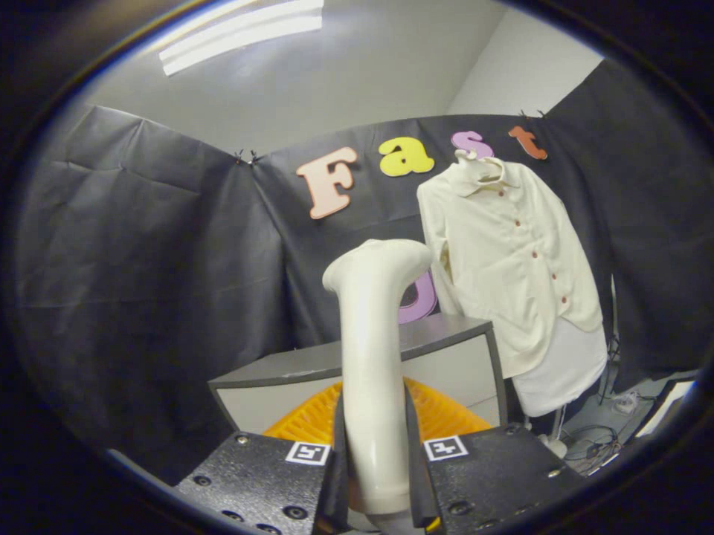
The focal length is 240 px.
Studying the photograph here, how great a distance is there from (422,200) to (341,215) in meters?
0.394

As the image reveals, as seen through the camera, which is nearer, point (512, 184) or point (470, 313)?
point (470, 313)

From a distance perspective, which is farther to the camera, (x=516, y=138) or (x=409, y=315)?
(x=516, y=138)

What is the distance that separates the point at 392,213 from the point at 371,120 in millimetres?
2046

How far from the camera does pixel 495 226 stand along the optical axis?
1.660 feet

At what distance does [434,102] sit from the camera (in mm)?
2009

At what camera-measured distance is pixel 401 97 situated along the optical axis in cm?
190.3

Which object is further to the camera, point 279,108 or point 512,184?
point 279,108

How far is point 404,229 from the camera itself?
866 mm

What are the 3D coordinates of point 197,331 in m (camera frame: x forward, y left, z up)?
(0.495, 0.403, -0.176)

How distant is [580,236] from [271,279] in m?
1.317

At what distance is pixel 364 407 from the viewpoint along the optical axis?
98 mm

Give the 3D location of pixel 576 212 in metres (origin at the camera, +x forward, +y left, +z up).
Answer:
(0.784, -1.045, 0.329)

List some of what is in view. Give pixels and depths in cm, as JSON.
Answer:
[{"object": "cream button-up shirt", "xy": [512, 260], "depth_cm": 47.6}, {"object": "orange basket", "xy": [449, 420], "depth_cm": 8.2}, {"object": "garment steamer", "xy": [373, 349], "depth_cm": 12.4}, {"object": "white ironing form", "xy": [564, 371], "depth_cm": 36.0}, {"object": "grey-topped table", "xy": [445, 334], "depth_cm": 34.0}]

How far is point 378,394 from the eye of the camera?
10.4cm

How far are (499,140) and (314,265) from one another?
45.43 inches

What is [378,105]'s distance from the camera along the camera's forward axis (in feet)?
6.499

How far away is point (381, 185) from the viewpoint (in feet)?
3.000
